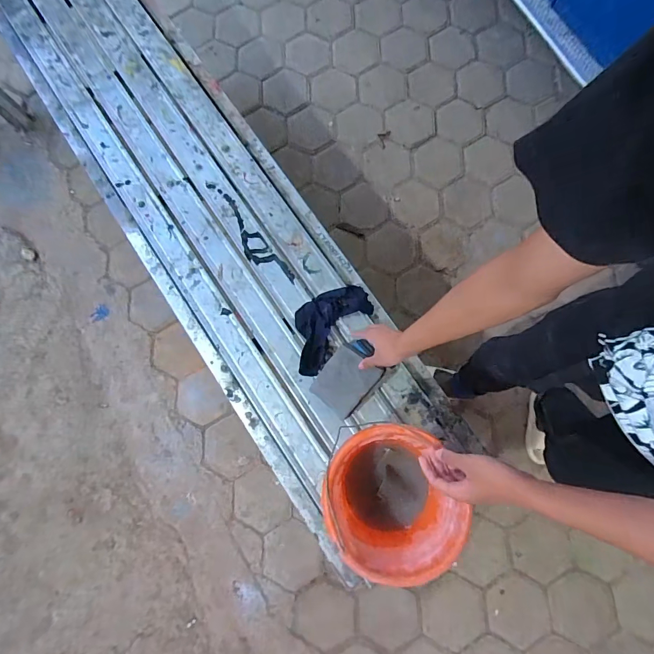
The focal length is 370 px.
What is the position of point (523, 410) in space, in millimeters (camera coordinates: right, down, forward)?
(674, 288, 1270)

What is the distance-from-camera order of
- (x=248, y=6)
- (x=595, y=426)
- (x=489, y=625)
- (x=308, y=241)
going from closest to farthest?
(x=595, y=426) < (x=308, y=241) < (x=489, y=625) < (x=248, y=6)

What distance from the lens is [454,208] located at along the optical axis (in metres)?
1.416

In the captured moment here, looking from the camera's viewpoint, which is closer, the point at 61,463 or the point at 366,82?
the point at 61,463

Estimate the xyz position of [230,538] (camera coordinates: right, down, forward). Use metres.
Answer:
(-0.318, 0.695, 1.216)

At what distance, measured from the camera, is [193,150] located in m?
0.910

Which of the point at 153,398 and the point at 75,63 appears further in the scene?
the point at 153,398

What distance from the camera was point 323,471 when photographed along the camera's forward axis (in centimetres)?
75.7

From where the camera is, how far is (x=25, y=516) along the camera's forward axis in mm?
1258

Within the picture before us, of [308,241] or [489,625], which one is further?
[489,625]

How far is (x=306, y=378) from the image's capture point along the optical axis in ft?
2.627

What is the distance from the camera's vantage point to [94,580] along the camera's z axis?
1223 millimetres

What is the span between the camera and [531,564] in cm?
119.1

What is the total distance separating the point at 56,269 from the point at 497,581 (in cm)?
186.6

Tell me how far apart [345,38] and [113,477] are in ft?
6.351

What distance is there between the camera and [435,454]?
1.880ft

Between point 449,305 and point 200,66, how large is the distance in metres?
0.963

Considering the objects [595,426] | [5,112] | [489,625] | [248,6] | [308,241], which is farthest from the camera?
[248,6]

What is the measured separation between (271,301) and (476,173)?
1057mm

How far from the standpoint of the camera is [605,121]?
0.239m

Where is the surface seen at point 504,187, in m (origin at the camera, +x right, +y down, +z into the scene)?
(0.678, -0.532, 1.409)

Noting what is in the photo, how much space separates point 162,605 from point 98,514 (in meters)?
0.369

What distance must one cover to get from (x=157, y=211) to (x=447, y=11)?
1.489 metres
